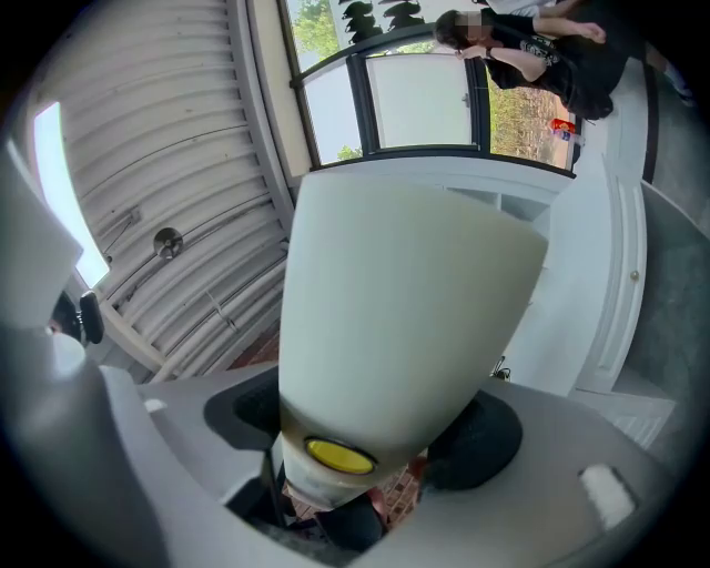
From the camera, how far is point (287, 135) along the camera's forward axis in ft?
3.77

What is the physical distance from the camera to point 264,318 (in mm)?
1402

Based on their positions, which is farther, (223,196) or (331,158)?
(331,158)

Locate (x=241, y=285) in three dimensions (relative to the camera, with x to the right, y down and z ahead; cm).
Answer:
(-117.8, 3.8, 149.9)

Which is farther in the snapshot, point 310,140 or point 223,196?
point 310,140

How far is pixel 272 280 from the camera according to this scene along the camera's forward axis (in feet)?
4.53

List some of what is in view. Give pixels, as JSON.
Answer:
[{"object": "dark-framed window", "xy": [416, 94]}]

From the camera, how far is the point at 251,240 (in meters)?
1.48

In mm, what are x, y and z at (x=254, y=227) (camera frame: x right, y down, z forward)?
(-1014, -532, 1458)

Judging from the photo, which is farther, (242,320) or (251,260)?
(251,260)

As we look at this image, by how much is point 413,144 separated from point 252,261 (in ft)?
5.83

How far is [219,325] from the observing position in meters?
1.07

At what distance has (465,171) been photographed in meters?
0.70

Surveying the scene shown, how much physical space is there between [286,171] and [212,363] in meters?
1.80

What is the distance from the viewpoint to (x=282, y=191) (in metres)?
1.41

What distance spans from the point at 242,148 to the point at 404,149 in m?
1.41

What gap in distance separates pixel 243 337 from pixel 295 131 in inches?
75.70

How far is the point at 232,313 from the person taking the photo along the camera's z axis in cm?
114.3
